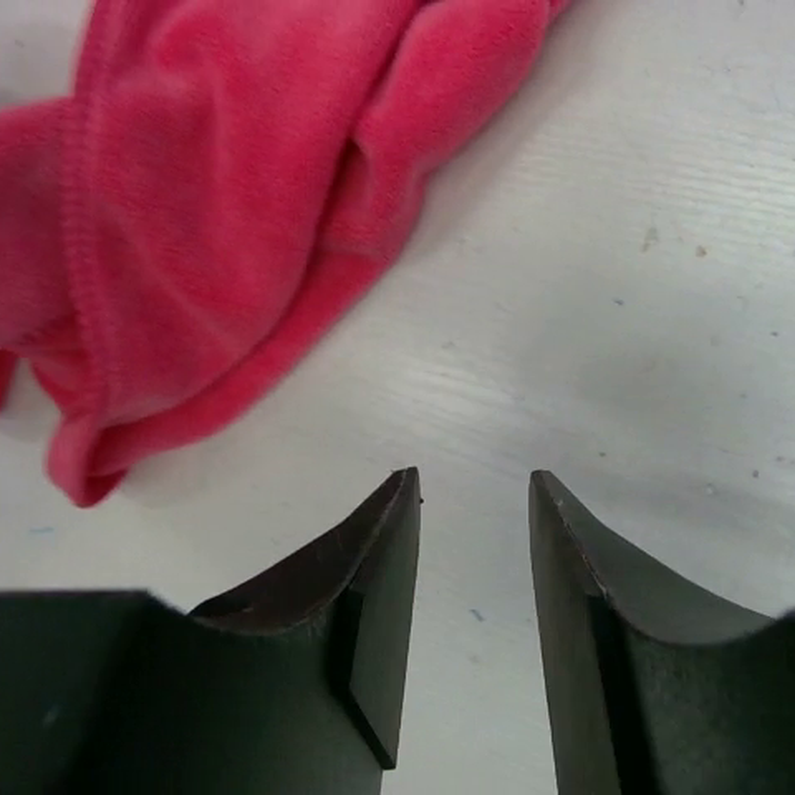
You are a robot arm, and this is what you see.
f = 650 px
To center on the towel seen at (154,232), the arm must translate left.
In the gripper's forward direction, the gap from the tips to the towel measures 7.6 centimeters.
